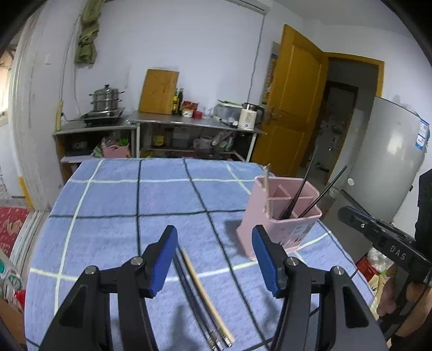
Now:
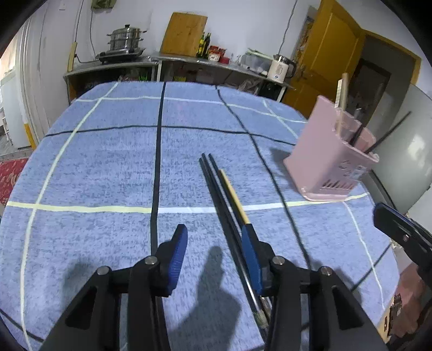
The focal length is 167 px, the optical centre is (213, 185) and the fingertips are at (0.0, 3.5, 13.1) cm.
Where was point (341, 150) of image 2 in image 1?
[271, 225]
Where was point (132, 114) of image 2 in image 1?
[116, 202]
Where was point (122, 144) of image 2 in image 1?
[113, 232]
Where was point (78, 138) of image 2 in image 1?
[79, 224]
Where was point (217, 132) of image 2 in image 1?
[181, 215]
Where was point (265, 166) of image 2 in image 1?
[217, 240]
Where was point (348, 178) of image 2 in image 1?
[290, 237]
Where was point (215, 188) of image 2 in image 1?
[179, 263]
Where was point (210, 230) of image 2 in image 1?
[175, 291]
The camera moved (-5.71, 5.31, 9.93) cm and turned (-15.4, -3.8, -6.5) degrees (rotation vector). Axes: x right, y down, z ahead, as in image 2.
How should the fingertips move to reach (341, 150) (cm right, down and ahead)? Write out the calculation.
Match in image 1: (271, 225)
Lens distortion: too large to triangulate
Depth ≈ 16.4 cm
Right of the camera ≈ 16.5 cm
Down from the camera ≈ -4.5 cm
From the fingertips = (right, down, depth) - fingertips = (16.5, -4.5, 16.4) - (0.0, 3.5, 13.1) = (16.5, -8.0, 3.3) cm
Between the fingers? no
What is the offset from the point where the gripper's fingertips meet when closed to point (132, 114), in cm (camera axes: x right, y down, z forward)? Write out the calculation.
Match in image 1: (116, 202)
Lens distortion: too large to triangulate
Depth ≈ 27.2 cm
Right of the camera ≈ -15.5 cm
Down from the camera ≈ -13.6 cm
From the fingertips = (right, down, depth) - fingertips = (-15.5, -13.6, 27.2) - (0.0, 3.5, 13.1) = (-15.5, -17.1, 14.1) cm
Between the fingers? no
